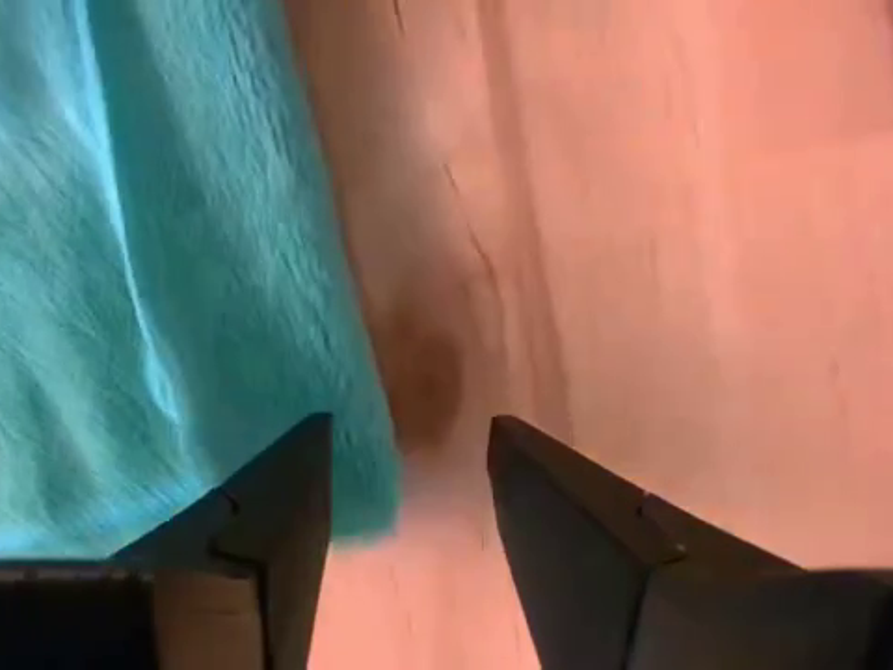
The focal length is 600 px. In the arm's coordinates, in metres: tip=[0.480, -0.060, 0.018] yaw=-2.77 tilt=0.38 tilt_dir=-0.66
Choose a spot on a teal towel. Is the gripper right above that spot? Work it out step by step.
Teal towel: at (62, 309)
Going straight down, the gripper lands at: (435, 425)
Error right in the image ≈ -0.083 m
Error up in the image ≈ 0.026 m
Image right, in the arm's axes = (cos(yaw), sin(yaw)) = (cos(-2.77), sin(-2.77)) = (-0.932, -0.363)
Image up, in the arm's axes = (-sin(yaw), cos(yaw)) = (0.363, -0.932)
Move = error right × image right + error up × image up = -0.083 × (-0.932, -0.363) + 0.026 × (0.363, -0.932) = (0.087, 0.006) m
New position = tip + move = (0.480, -0.060) + (0.087, 0.006) = (0.567, -0.054) m
Distance to move = √(0.087² + 0.006²) = 0.087 m
Lined up (within 0.02 m)? 0.087 ≥ 0.02, so no
